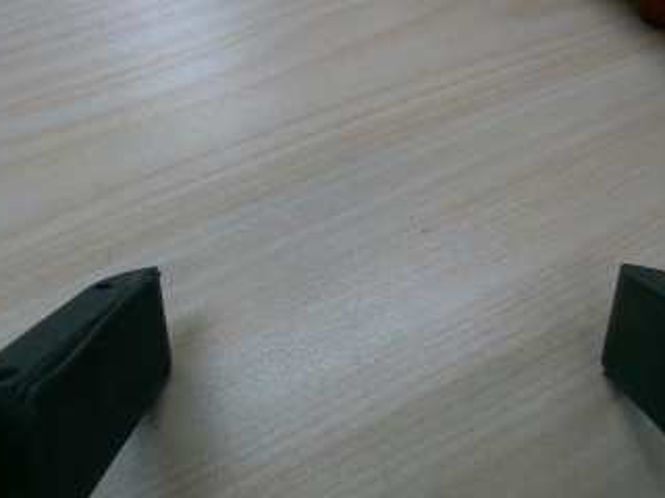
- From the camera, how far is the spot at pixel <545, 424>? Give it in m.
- About 0.102 meters.
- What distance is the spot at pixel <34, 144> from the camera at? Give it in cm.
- Maybe 13.6 centimeters.
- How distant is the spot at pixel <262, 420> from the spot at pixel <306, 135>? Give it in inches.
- Best guess: 3.2 inches.
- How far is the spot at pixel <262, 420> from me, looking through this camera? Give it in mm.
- I'd estimate 103 millimeters.
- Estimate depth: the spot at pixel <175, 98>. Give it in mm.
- The spot at pixel <175, 98> sits about 144 millimeters away.
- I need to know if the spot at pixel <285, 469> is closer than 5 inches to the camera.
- yes
